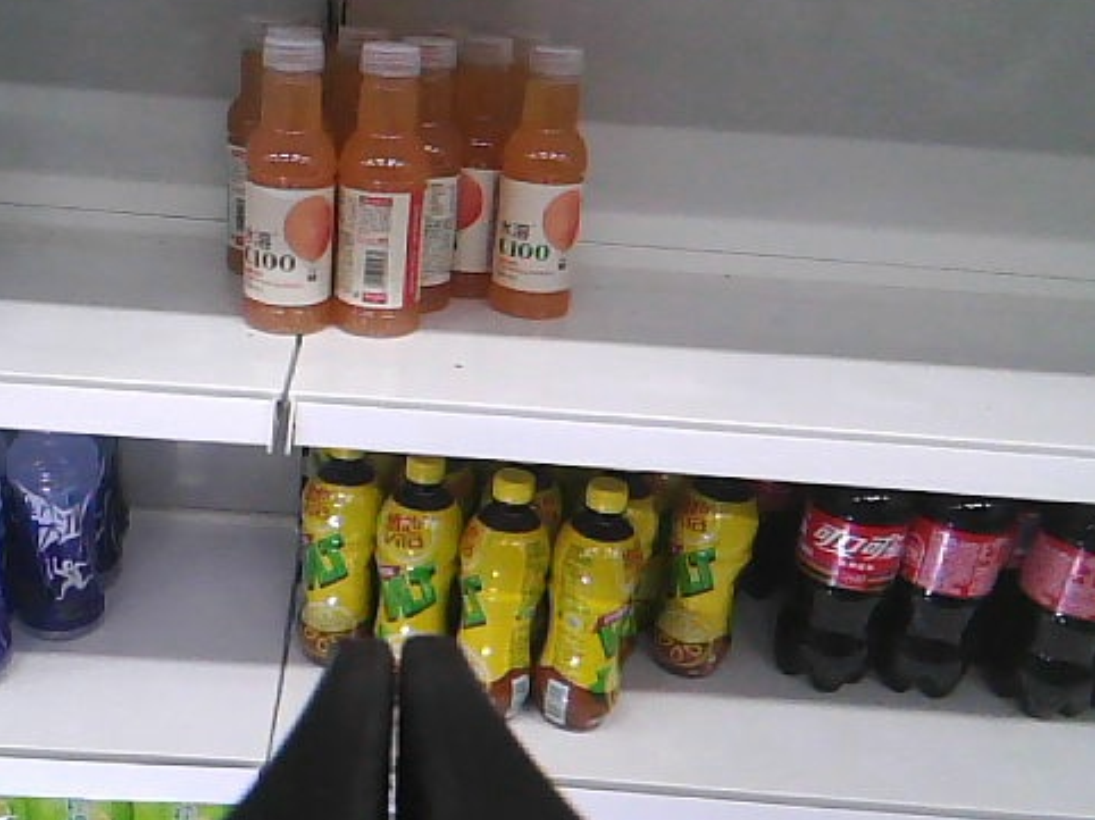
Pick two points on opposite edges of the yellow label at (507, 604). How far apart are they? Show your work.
True span ≈ 5.7 cm
Edge pixels: (462, 598), (536, 608)
Span in the image = √((536 − 462)² + (608 − 598)²) = 75 px
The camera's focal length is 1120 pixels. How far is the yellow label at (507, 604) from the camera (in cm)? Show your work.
Depth = focal length × true span / span in the image = 1120 × 5.7 / 75 = 85.1 cm
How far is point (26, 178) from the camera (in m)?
0.995
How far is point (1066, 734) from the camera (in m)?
0.933
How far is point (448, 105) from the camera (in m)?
0.810
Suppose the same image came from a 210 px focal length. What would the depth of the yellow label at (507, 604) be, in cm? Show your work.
Depth = focal length × true span / span in the image = 210 × 5.7 / 75 = 16.0 cm
